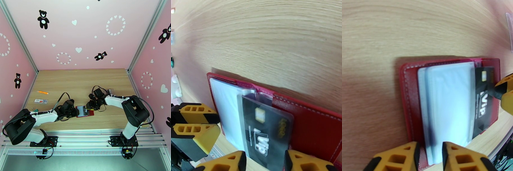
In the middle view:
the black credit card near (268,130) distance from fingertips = 2 cm
